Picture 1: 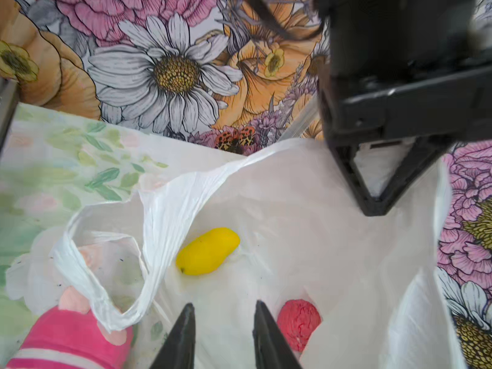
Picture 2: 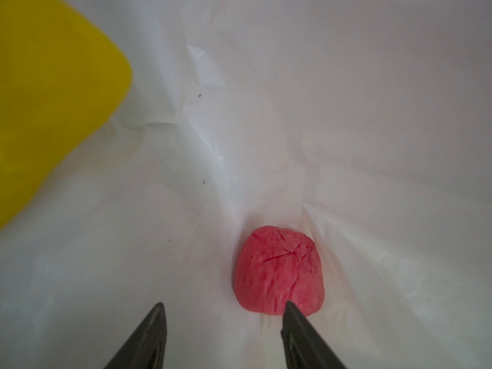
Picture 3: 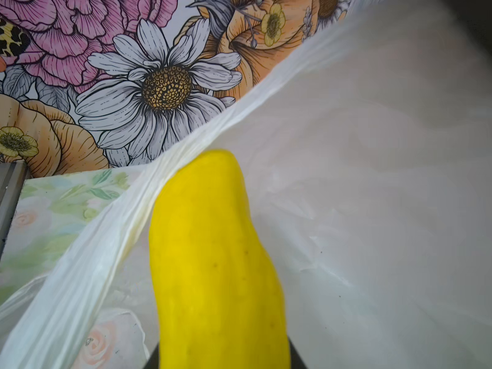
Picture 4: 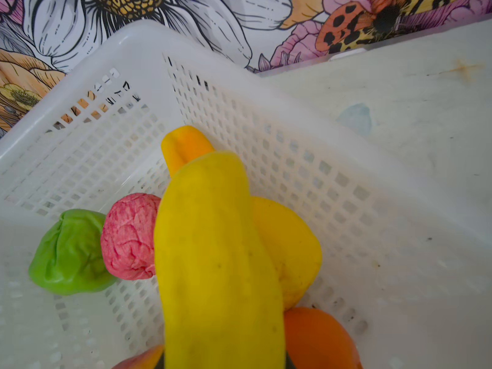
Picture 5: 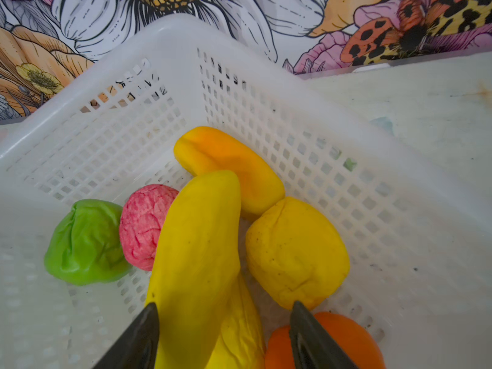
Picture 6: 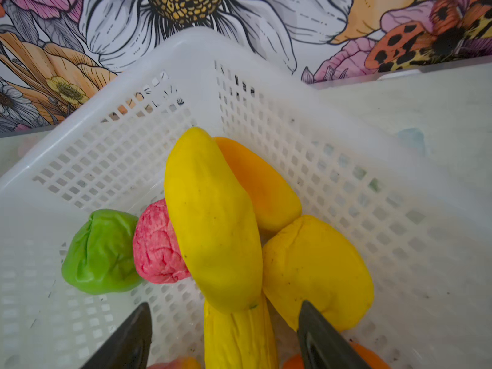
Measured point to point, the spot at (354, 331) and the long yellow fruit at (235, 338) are 0.09 meters apart.
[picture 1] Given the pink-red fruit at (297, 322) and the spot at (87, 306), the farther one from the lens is the pink-red fruit at (297, 322).
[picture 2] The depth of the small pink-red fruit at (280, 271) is 0.15 meters.
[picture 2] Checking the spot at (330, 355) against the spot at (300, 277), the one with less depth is the spot at (330, 355).
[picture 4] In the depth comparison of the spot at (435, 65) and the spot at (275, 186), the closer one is the spot at (275, 186).
